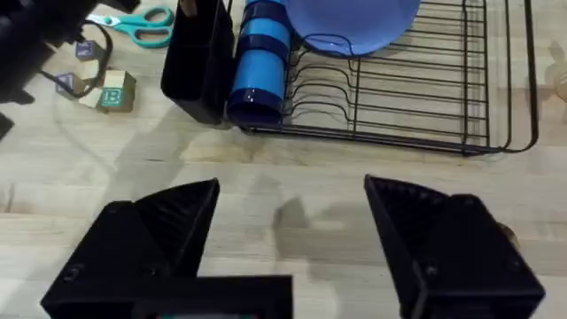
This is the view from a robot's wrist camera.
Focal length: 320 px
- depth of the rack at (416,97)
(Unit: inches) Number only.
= 19.9
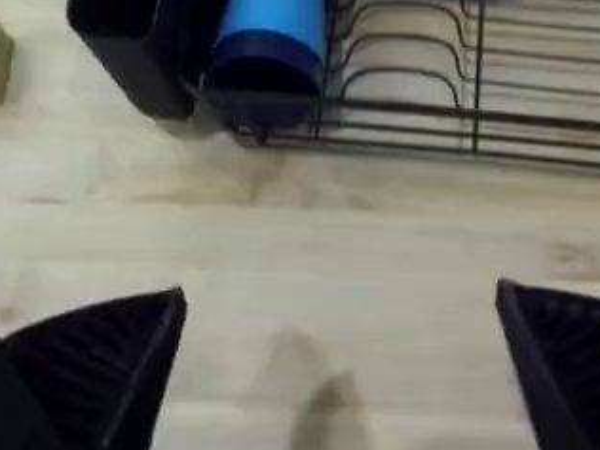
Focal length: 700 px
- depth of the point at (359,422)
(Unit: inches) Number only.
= 17.0
